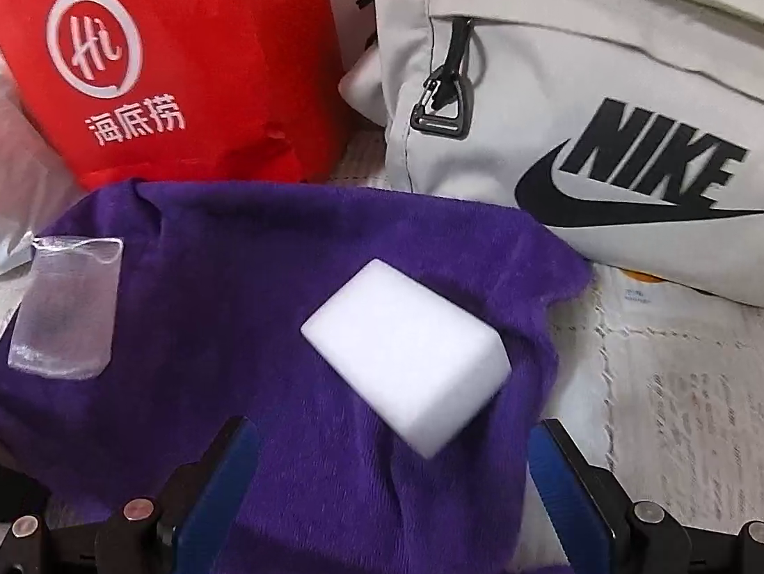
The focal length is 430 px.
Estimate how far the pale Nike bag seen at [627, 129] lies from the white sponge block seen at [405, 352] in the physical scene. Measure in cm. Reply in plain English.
A string stretched from the white sponge block seen at [405, 352] to the pale Nike bag seen at [627, 129] would measure 14.3 centimeters.
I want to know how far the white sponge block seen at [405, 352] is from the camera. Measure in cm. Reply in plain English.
Along the camera's viewing axis, the white sponge block seen at [405, 352] is 15.9 centimeters out.
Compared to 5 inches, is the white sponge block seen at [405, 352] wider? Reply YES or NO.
NO
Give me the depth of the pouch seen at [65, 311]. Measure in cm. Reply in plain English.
Looking through the camera, the pouch seen at [65, 311] is about 23.2 centimeters away.
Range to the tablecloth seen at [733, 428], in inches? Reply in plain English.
Measured from the camera, the tablecloth seen at [733, 428] is 6.5 inches away.
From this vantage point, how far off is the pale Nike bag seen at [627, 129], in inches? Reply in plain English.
The pale Nike bag seen at [627, 129] is at a depth of 6.5 inches.
